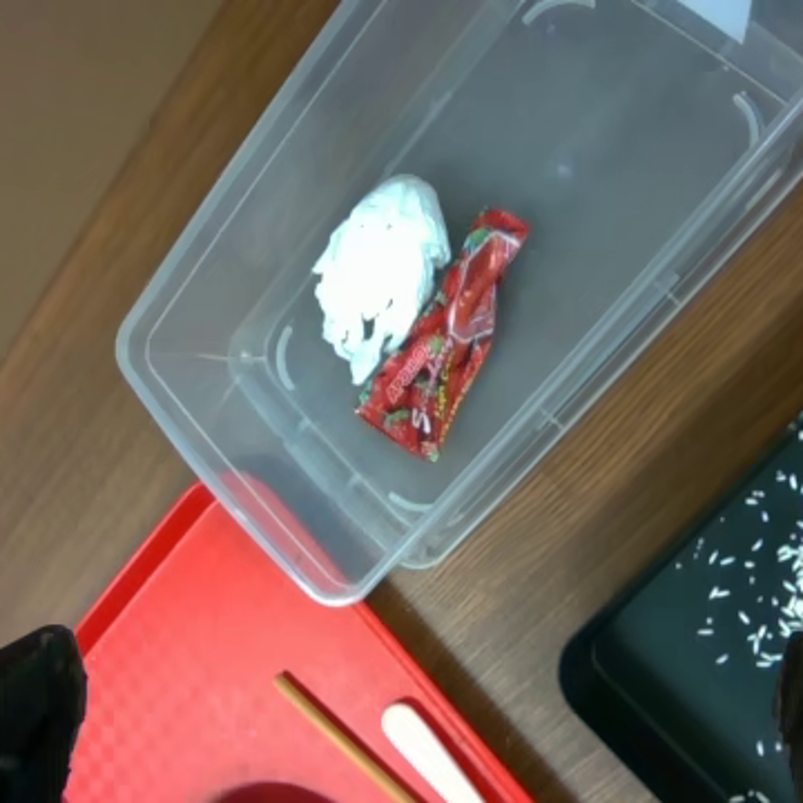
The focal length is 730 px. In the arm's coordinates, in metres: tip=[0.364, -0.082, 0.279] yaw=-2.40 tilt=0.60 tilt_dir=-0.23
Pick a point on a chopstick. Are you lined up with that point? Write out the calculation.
Chopstick: pixel (362, 759)
Where the gripper would land if lowered straight down: (637, 500)
Offset right in the picture ~ -0.152 m
Offset up in the picture ~ -0.152 m
Picture right, in the arm's axes = (cos(yaw), sin(yaw)) = (cos(-2.40), sin(-2.40)) = (-0.737, -0.675)
Picture up, in the arm's axes = (-sin(yaw), cos(yaw)) = (0.675, -0.737)
Move = offset right * picture right + offset up * picture up = -0.152 * (-0.737, -0.675) + (-0.152) * (0.675, -0.737) = (0.009, 0.215) m
Target = tip + move = (0.364, -0.082) + (0.009, 0.215) = (0.373, 0.133) m
Length of the move = sqrt(0.009**2 + 0.215**2) = 0.215 m
Lined up (within 0.02 m)? 0.215 >= 0.02, so no
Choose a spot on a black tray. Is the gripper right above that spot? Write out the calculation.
Black tray: pixel (674, 705)
Where the gripper would land if lowered straight down: (637, 500)
Offset right in the picture ~ 0.018 m
Offset up in the picture ~ -0.100 m
Picture right, in the arm's axes = (cos(yaw), sin(yaw)) = (cos(-2.40), sin(-2.40)) = (-0.737, -0.675)
Picture up, in the arm's axes = (-sin(yaw), cos(yaw)) = (0.675, -0.737)
Move = offset right * picture right + offset up * picture up = 0.018 * (-0.737, -0.675) + (-0.100) * (0.675, -0.737) = (-0.081, 0.062) m
Target = tip + move = (0.364, -0.082) + (-0.081, 0.062) = (0.283, -0.020) m
Length of the move = sqrt((-0.081)**2 + 0.062**2) = 0.102 m
Lined up (within 0.02 m)? 0.102 >= 0.02, so no
